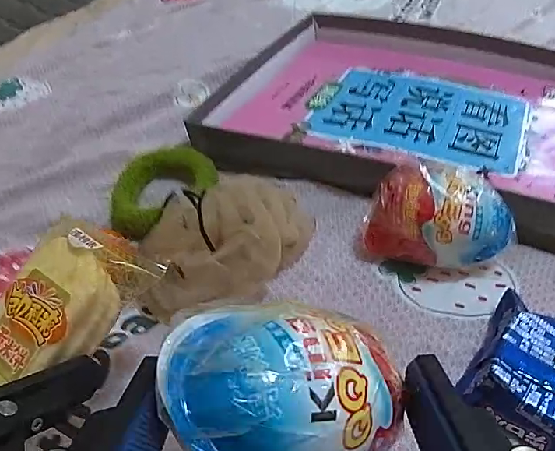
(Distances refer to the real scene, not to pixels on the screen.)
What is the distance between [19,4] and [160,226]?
2.366 feet

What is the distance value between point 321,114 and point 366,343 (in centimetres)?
29.2

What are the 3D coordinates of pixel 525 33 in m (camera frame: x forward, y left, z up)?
(0.455, -0.277, 0.218)

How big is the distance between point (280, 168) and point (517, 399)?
21.0cm

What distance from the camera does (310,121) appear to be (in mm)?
372

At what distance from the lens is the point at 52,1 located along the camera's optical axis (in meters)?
0.75

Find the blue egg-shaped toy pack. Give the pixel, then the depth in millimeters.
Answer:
[277,410], 92 millimeters

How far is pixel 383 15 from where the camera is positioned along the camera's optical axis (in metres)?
0.52

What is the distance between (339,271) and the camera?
0.25m

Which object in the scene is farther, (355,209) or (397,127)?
(397,127)

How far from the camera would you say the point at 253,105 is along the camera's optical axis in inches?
15.70

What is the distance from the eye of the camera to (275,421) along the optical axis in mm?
92

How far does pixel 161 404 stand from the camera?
10.0cm

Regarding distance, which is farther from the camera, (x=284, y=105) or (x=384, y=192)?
(x=284, y=105)

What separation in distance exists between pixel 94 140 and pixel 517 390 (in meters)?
0.36

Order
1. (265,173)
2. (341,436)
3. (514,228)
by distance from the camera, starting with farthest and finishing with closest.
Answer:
(265,173) → (514,228) → (341,436)

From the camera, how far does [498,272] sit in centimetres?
23.8

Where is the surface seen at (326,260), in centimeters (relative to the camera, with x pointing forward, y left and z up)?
(25.7, -2.6, -1.9)
